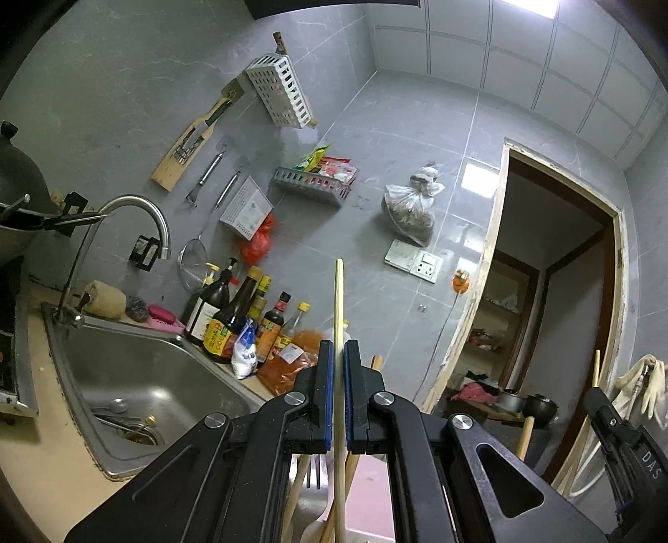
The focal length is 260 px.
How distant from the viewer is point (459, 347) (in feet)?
2.262

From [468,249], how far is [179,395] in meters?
0.929

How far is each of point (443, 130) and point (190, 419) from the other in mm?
1320

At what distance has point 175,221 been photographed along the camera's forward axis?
553mm

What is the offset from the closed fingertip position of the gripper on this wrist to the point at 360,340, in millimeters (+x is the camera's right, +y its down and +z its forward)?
(73, 136, 604)

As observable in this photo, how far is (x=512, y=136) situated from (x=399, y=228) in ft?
2.603

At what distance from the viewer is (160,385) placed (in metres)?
0.489

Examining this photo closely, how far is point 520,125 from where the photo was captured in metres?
0.823

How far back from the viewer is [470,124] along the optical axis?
0.869 meters

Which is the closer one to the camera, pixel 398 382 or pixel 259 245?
pixel 398 382

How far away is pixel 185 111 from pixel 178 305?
0.538m

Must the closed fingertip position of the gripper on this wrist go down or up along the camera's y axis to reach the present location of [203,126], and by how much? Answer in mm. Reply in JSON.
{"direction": "up", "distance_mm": 414}

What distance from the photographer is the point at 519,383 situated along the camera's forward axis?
4.718 ft

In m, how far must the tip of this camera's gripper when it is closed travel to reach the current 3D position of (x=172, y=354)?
0.573

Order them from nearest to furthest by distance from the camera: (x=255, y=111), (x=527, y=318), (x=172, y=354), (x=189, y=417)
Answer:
1. (x=189, y=417)
2. (x=172, y=354)
3. (x=255, y=111)
4. (x=527, y=318)

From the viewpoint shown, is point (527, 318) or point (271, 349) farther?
point (527, 318)

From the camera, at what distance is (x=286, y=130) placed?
778 mm

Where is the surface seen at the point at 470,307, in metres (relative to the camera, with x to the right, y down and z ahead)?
(0.414, 0.078, 0.706)

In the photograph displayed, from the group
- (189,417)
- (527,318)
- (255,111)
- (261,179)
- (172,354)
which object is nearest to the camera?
(189,417)

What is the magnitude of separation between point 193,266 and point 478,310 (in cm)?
205.8

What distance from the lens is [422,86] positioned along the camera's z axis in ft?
3.243

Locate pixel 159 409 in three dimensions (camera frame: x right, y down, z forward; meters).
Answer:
(-0.414, 0.301, 0.440)

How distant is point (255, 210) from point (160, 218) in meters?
0.426

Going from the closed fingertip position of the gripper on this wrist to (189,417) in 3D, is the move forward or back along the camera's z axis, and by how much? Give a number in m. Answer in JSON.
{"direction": "forward", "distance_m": 0.341}

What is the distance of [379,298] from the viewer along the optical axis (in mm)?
757

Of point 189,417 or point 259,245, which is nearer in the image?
point 189,417

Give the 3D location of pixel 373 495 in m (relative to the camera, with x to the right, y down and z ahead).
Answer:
(0.058, 0.330, 0.292)
